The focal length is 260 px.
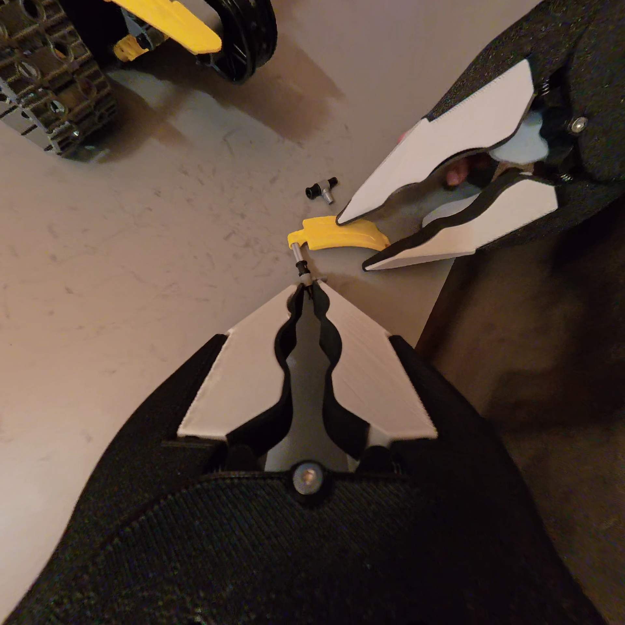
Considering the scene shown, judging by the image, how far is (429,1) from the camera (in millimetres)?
245

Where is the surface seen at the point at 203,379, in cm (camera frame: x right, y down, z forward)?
(-3.3, 2.0, 7.8)

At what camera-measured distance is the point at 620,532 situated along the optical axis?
0.106 m

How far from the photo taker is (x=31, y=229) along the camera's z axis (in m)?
0.130

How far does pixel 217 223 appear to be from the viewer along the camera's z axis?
15.7 centimetres

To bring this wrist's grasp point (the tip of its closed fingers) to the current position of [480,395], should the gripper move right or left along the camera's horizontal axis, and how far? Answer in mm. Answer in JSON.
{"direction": "right", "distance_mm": 112}

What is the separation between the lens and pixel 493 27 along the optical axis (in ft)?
0.872

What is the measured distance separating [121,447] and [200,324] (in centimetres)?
9.1

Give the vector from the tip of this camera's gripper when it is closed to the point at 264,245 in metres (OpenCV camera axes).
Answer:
(-0.030, -0.028, 0.011)

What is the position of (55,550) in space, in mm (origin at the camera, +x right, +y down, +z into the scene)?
(-113, 104, 115)

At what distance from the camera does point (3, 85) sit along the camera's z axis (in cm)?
9.9

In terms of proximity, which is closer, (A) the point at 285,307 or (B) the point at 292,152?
(A) the point at 285,307

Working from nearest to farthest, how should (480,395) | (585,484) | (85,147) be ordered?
(585,484) < (85,147) < (480,395)

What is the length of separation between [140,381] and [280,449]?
0.083 m

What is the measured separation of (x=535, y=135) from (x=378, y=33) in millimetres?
176

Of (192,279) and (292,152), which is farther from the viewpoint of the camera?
(292,152)

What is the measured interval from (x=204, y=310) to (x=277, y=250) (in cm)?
5.7

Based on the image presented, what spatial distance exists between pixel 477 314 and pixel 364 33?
0.245 m

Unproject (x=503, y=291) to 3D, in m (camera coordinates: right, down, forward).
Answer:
(0.146, -0.016, 0.201)

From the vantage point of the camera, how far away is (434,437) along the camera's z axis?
0.209ft

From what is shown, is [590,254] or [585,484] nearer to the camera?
[585,484]

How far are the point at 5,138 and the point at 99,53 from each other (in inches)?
2.67

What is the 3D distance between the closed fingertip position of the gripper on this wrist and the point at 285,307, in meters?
0.044

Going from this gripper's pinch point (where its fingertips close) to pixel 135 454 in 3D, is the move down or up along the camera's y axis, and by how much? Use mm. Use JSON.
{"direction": "down", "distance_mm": 47}

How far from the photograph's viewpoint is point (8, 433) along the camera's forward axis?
116 millimetres

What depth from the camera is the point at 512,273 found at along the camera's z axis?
0.206 metres

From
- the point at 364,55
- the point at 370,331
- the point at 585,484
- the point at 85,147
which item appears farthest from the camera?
the point at 364,55
